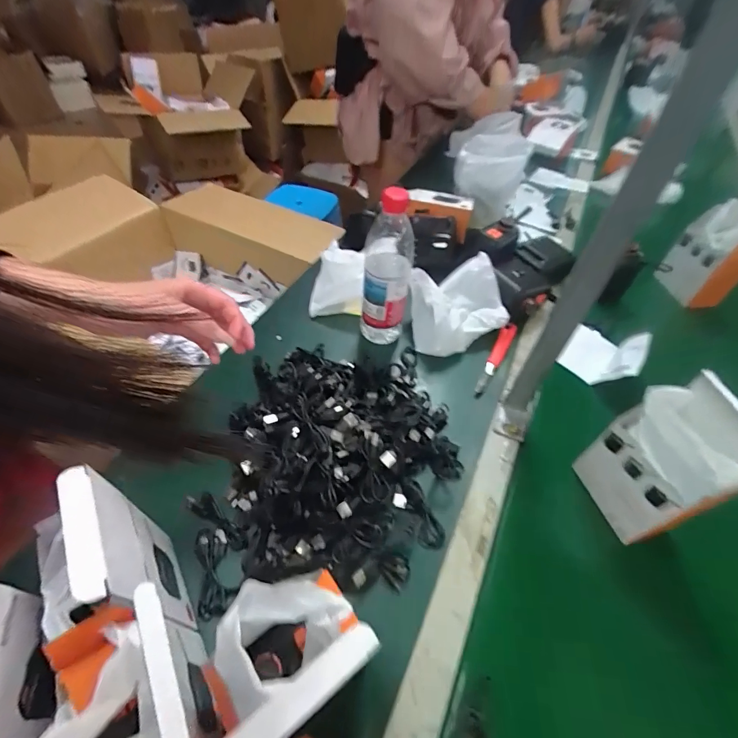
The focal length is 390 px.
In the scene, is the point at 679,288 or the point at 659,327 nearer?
the point at 659,327

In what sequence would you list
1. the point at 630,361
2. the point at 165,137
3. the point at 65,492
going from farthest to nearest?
the point at 165,137 → the point at 630,361 → the point at 65,492

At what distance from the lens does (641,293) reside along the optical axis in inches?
25.93

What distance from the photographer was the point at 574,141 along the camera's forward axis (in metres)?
1.148

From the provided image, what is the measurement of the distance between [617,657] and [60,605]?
0.552 meters

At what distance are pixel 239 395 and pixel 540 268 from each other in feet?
1.801

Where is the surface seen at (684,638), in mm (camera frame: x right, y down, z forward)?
(345, 294, 428)

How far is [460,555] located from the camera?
41.2cm

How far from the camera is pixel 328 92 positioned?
1.639m

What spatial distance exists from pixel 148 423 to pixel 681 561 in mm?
667

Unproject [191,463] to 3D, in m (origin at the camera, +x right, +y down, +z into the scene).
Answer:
(-0.226, 0.120, 0.500)

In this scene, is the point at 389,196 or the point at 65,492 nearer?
the point at 65,492

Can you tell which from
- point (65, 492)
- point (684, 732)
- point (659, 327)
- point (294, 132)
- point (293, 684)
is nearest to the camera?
point (293, 684)

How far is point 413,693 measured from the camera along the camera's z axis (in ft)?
1.114

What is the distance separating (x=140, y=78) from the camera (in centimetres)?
173.2

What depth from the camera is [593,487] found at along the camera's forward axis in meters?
0.457

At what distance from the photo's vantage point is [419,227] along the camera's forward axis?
682mm

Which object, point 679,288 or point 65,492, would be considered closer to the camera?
point 65,492

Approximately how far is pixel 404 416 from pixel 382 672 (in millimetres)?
251

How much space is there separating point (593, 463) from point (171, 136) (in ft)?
6.273

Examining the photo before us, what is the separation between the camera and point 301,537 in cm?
40.6

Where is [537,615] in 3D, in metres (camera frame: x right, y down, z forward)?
(0.208, 0.305, 0.485)
